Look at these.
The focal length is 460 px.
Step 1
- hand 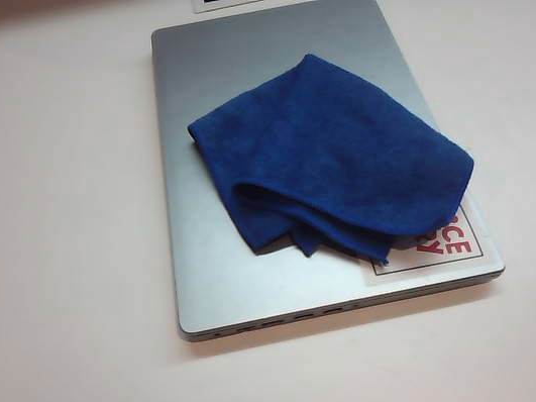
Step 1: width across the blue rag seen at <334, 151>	16.2 centimetres
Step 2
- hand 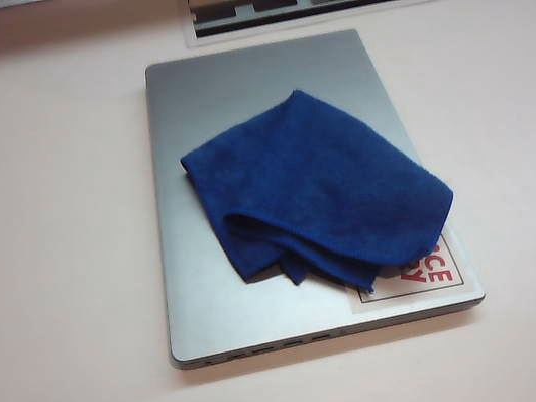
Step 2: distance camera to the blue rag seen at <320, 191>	34.6 centimetres
